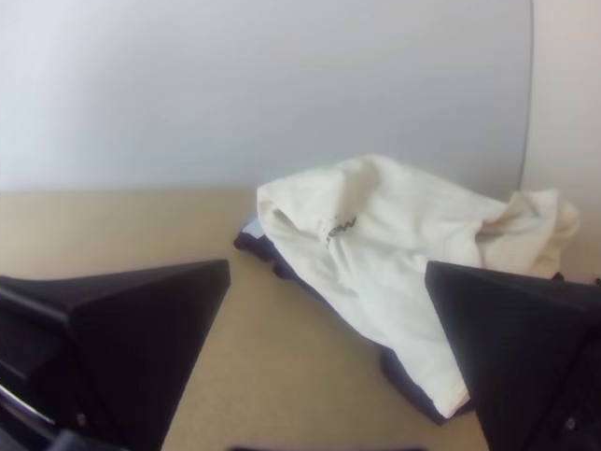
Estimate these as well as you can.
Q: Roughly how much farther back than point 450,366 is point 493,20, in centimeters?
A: 36.8cm
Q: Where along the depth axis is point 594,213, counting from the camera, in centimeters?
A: 52.7cm
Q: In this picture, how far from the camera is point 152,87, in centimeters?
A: 66.9cm
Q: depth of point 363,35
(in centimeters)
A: 58.5cm
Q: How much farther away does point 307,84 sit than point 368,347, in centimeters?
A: 40.5cm
